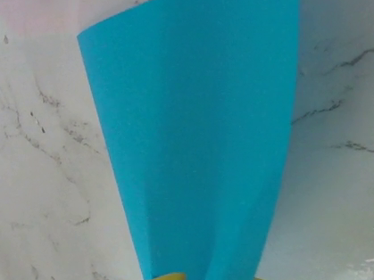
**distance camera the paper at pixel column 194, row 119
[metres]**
Depth: 0.105m.

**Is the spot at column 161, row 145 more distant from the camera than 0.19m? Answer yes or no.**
no

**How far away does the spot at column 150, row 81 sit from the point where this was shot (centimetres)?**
Depth: 11.2cm.

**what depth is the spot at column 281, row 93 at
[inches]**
3.4in or so.

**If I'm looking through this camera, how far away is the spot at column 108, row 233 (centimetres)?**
17.2cm from the camera.

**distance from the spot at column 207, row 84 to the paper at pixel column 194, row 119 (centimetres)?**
I get 1.2cm.

